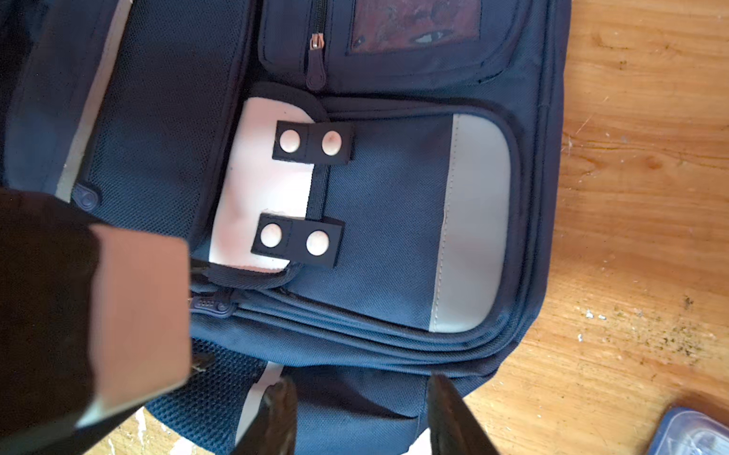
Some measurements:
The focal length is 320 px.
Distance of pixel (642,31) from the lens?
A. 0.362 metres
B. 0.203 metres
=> B
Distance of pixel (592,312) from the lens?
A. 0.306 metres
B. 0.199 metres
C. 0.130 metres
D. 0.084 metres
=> B
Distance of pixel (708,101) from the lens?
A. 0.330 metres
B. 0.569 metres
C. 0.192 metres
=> C
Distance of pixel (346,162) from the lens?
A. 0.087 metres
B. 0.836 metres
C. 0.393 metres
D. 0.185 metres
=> D
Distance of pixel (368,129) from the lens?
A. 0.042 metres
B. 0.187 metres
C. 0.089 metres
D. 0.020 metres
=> B
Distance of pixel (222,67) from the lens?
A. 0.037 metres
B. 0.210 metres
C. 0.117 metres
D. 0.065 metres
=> B
